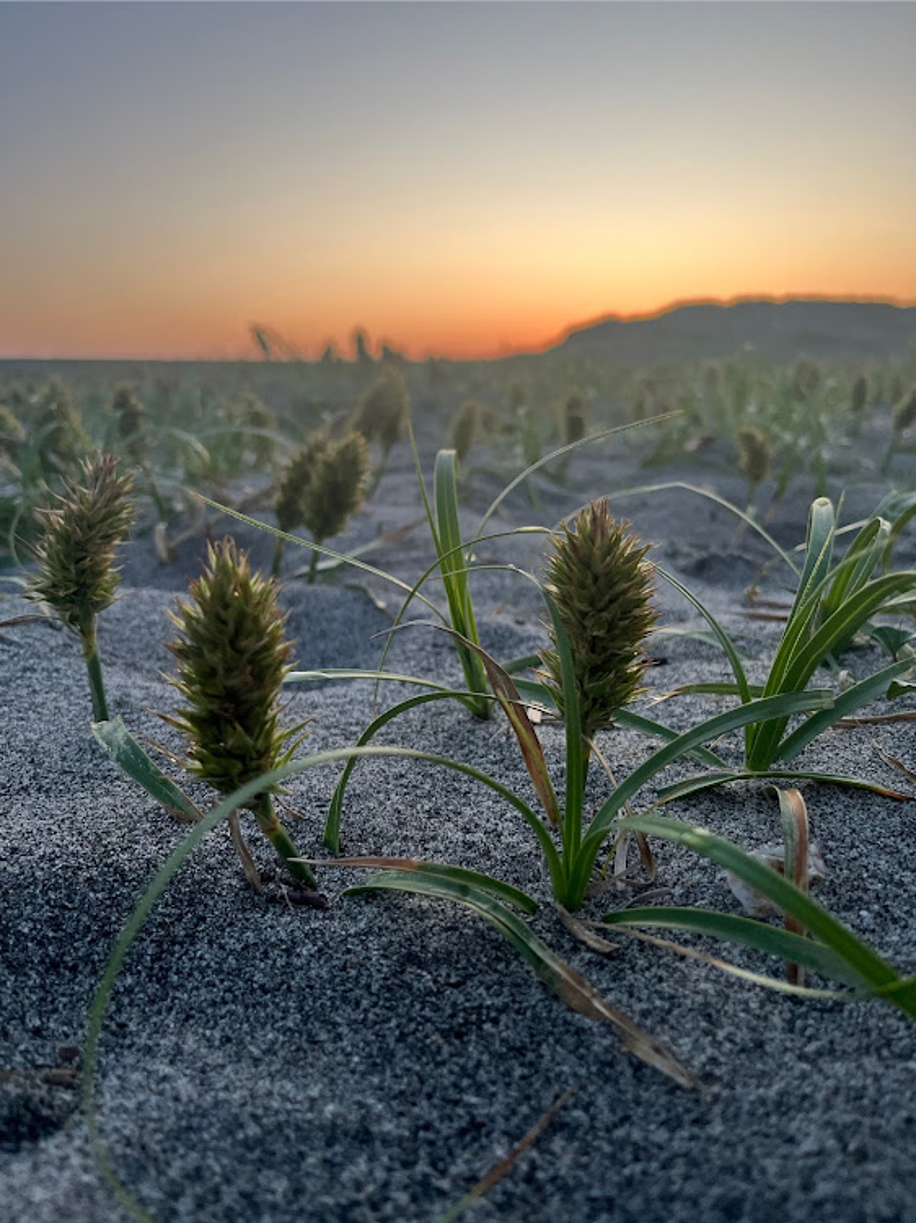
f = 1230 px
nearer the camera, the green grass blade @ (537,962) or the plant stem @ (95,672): green grass blade
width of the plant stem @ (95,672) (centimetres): 0.4
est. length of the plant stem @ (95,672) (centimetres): 3.5
